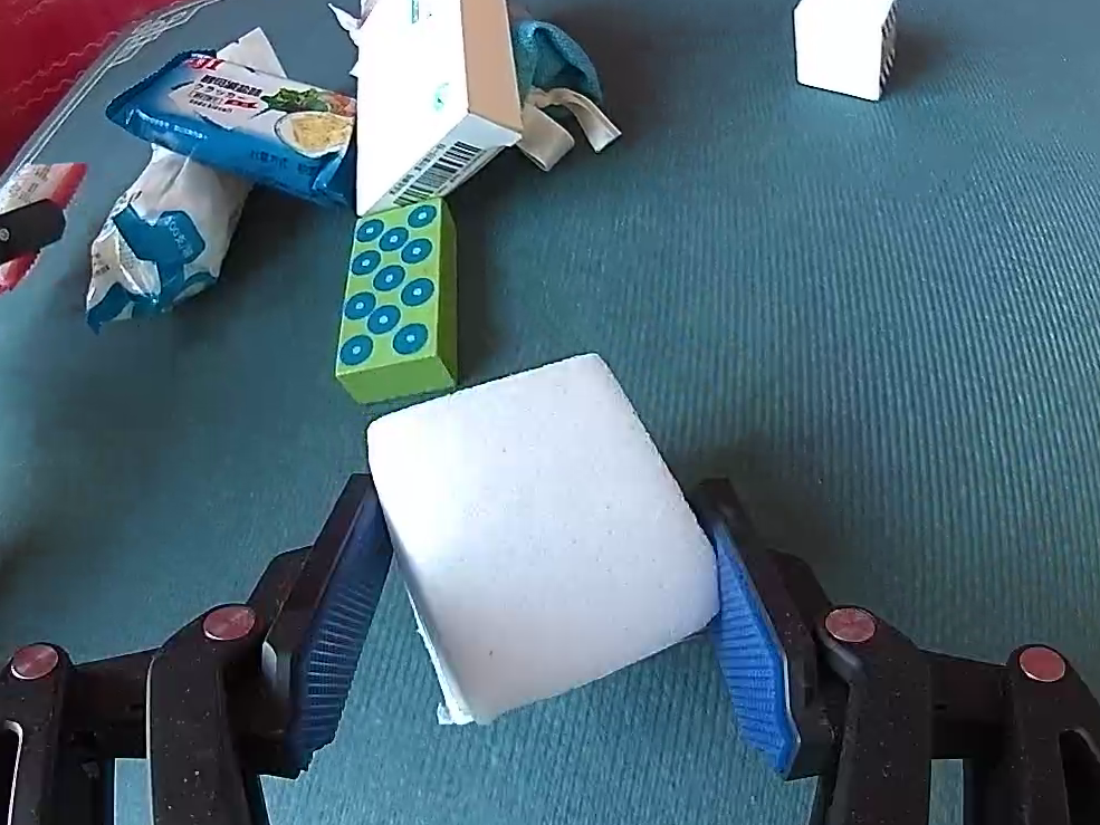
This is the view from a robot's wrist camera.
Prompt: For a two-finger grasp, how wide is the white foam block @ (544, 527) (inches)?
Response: 1.8 in

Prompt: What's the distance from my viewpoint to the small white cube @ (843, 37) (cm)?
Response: I'd say 19.6 cm.

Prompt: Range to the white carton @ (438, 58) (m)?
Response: The camera is 0.185 m from the white carton @ (438, 58).

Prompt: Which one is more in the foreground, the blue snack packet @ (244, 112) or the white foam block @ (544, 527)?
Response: the white foam block

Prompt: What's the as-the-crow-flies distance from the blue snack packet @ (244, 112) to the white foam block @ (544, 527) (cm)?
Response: Just about 18.3 cm.

